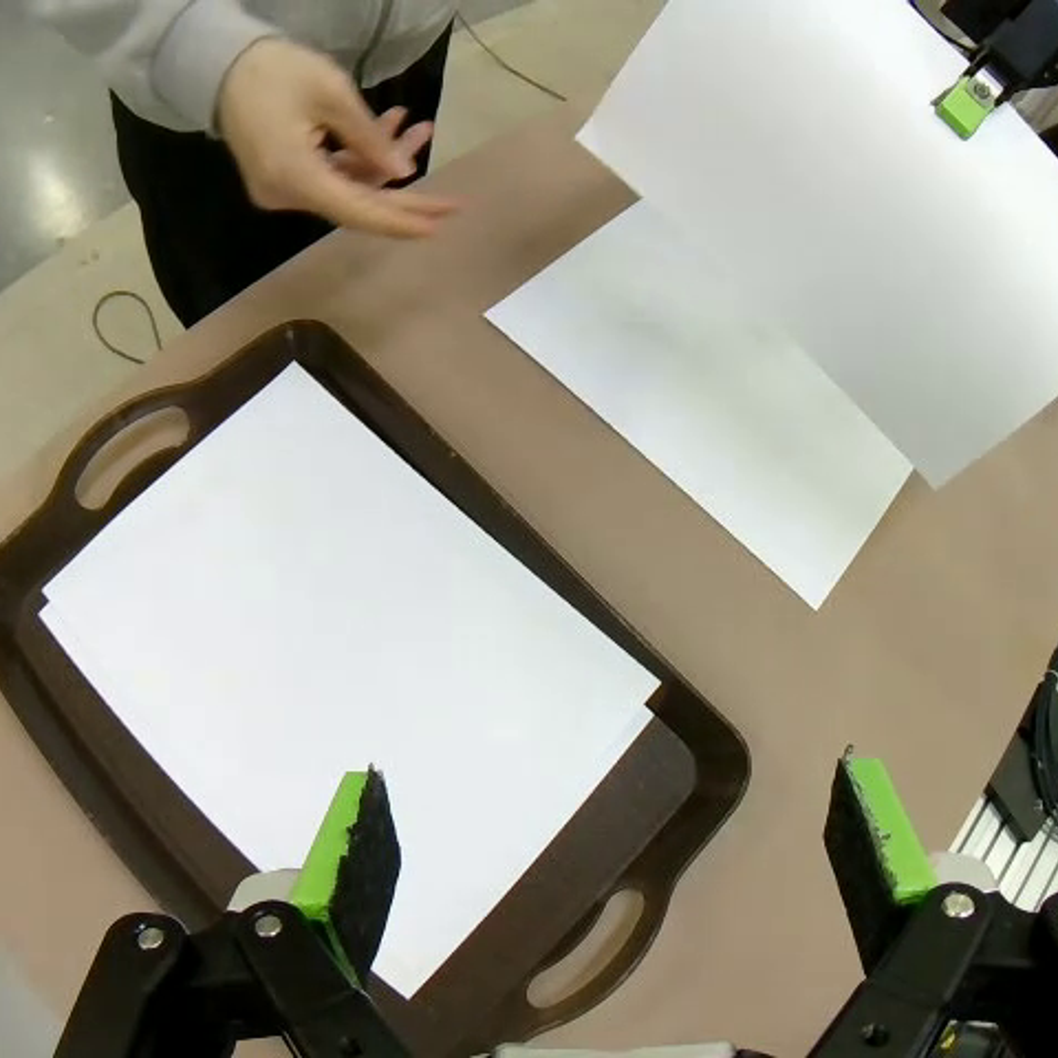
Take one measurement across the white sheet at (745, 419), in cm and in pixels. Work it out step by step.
Real size ~ 29.3 cm
Edge pixels: (564, 258), (870, 531)
Apparent size = sqrt((870 - 564)**2 + (531 - 258)**2) = 410 px
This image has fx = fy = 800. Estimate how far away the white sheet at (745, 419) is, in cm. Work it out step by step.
Depth = focal length * real size / apparent size = 800 * 29.3 / 410 = 57.2 cm
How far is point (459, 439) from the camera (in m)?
0.486
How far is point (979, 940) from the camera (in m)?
0.082
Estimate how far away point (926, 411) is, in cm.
41.1
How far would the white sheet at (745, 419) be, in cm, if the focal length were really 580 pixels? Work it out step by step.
Depth = focal length * real size / apparent size = 580 * 29.3 / 410 = 41.4 cm
